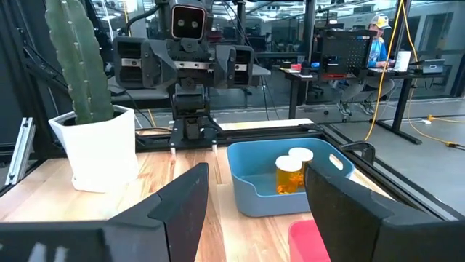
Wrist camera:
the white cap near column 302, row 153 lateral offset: 11.3 centimeters to the right
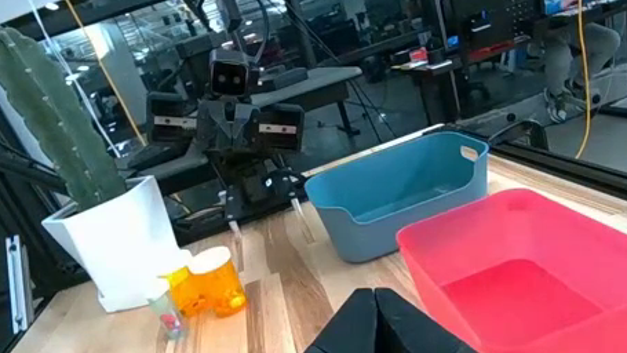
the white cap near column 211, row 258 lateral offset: 15.2 centimeters to the left
